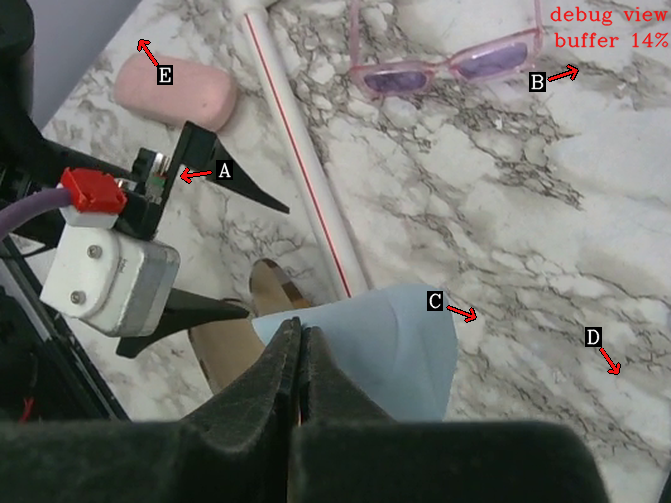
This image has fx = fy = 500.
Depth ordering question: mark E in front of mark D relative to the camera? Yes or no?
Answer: No.
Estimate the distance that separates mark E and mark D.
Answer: 58.6 centimetres.
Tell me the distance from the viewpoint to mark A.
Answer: 49.9 centimetres.
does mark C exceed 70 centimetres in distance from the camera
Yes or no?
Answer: No.
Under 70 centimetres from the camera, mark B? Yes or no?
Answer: Yes.
